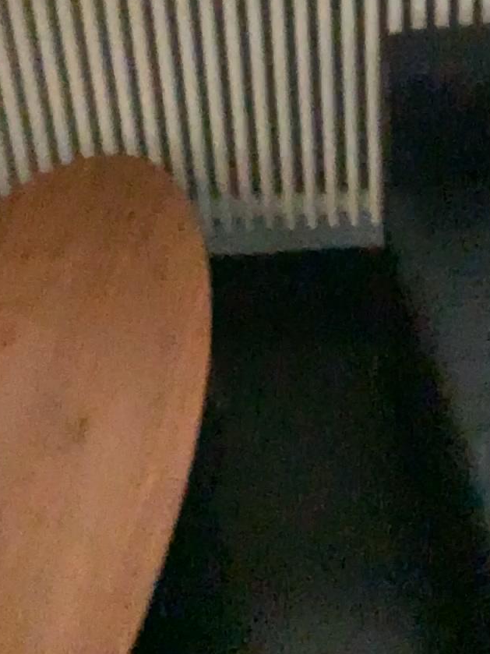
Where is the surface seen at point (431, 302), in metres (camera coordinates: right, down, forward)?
(0.30, -0.04, 2.00)

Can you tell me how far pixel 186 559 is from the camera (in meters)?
2.12

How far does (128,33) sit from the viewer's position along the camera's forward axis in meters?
2.49

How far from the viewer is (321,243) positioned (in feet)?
9.03

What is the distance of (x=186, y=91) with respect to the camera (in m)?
2.57

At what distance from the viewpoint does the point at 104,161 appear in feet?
8.17

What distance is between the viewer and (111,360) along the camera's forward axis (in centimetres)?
191

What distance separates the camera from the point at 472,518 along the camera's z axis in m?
1.93

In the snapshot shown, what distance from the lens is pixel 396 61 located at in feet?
7.15

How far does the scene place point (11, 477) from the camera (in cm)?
171
